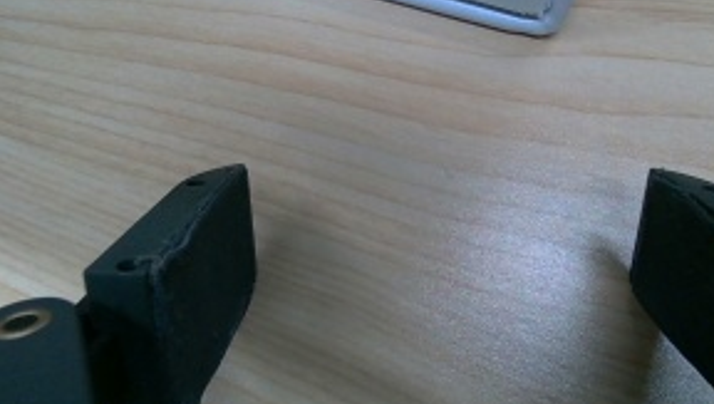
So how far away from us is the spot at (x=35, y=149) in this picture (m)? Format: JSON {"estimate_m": 0.122}
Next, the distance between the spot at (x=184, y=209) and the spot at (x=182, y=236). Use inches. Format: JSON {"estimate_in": 0.3}
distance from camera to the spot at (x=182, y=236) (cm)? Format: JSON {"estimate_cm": 7.2}
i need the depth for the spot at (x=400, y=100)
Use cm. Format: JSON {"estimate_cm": 12.2}
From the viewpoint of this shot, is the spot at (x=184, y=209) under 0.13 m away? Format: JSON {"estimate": true}
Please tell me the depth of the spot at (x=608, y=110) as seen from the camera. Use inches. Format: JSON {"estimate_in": 4.6}
